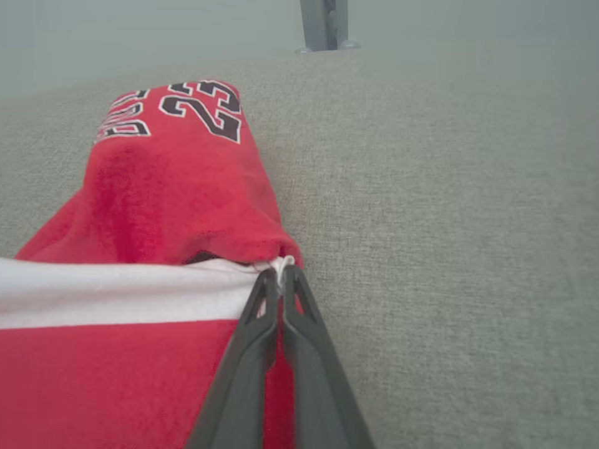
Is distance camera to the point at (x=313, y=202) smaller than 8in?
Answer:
yep
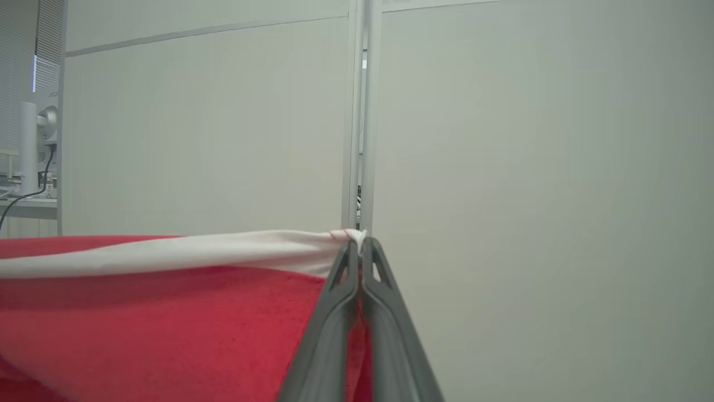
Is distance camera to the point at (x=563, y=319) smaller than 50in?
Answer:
yep
